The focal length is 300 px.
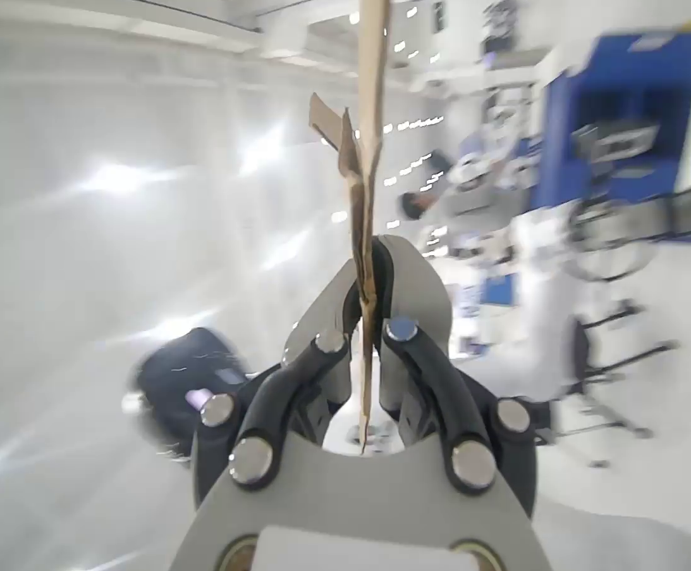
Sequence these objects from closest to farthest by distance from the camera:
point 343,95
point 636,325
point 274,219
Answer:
point 636,325 < point 274,219 < point 343,95

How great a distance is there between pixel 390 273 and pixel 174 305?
3.722 meters

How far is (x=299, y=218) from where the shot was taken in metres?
4.648

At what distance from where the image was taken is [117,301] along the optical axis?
9.461ft

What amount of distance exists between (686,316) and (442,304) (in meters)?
2.166

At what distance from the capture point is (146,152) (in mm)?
2913

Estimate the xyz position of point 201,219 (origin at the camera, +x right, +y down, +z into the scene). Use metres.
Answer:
(-1.644, -0.771, 3.461)

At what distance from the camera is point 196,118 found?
127.97 inches

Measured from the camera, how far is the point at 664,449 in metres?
1.463

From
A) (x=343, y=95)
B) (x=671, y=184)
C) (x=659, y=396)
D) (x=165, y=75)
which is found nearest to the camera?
(x=671, y=184)

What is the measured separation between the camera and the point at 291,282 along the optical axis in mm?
4648

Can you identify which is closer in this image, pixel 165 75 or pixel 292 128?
pixel 165 75

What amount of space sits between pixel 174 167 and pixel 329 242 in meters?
2.709

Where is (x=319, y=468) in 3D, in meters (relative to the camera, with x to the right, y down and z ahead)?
(-0.005, 0.037, 0.064)

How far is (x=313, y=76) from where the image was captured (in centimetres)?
461.2

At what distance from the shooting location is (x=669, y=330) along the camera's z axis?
1.535 metres

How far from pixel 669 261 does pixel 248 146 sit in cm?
423.3

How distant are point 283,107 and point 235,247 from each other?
7.286ft

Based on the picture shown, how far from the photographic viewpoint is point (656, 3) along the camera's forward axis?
4.946 ft

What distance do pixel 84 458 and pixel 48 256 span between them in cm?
184.5

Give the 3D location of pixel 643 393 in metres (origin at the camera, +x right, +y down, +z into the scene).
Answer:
(1.798, 0.662, 1.715)

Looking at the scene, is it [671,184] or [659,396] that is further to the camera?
[659,396]

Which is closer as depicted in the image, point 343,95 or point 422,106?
point 343,95
